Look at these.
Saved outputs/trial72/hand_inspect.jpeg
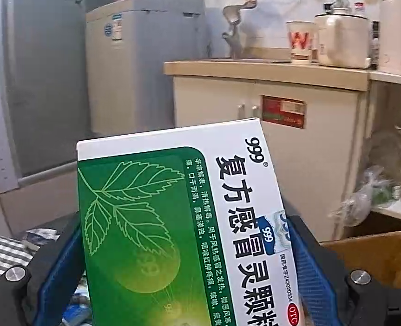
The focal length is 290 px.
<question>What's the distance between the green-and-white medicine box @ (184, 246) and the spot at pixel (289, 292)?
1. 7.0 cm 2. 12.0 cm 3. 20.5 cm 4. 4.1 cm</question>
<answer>4</answer>
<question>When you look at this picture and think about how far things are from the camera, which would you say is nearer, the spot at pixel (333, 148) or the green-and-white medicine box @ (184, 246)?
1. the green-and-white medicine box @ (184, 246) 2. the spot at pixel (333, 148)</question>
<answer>1</answer>
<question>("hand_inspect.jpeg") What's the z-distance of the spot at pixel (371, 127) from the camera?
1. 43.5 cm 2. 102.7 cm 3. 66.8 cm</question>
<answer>3</answer>
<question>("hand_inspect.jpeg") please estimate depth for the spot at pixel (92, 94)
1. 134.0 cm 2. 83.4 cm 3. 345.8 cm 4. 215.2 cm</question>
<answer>1</answer>
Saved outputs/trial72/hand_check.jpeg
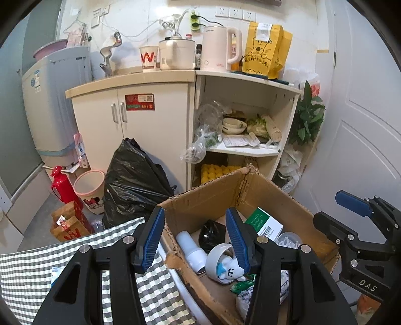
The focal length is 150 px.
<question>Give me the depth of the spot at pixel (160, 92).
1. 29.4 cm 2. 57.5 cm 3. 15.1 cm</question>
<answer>2</answer>
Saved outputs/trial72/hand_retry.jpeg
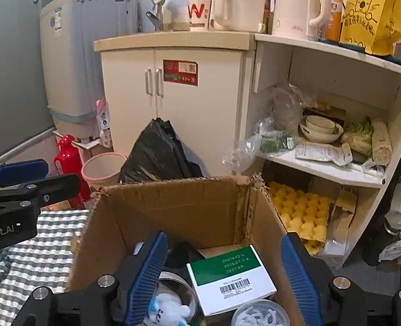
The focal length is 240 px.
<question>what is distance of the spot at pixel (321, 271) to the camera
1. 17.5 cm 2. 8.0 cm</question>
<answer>2</answer>
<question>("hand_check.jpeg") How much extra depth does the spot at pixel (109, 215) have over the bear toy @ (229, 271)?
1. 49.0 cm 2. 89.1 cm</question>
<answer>1</answer>
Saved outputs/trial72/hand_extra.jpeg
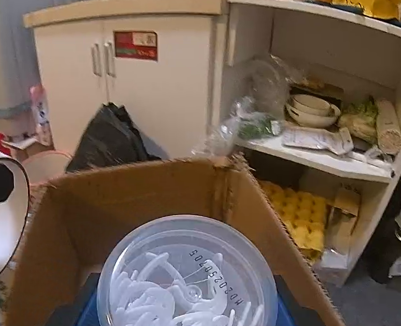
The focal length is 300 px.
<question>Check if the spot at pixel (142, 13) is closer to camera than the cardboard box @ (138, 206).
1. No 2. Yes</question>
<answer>1</answer>
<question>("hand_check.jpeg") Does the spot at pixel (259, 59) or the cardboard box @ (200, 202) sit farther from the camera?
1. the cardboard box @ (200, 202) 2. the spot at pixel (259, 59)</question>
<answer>2</answer>
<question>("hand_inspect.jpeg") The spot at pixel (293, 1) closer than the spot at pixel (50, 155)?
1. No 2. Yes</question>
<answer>2</answer>
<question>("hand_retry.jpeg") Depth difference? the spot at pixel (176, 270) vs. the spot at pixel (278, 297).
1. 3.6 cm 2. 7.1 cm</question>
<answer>2</answer>
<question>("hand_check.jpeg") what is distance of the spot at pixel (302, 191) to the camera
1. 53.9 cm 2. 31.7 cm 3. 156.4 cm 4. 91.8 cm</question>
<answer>4</answer>
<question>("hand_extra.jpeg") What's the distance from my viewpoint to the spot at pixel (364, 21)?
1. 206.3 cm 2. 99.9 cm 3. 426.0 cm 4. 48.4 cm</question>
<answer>4</answer>
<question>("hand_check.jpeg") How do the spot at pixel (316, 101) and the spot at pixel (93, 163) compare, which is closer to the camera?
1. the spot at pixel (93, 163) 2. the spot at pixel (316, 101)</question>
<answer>2</answer>
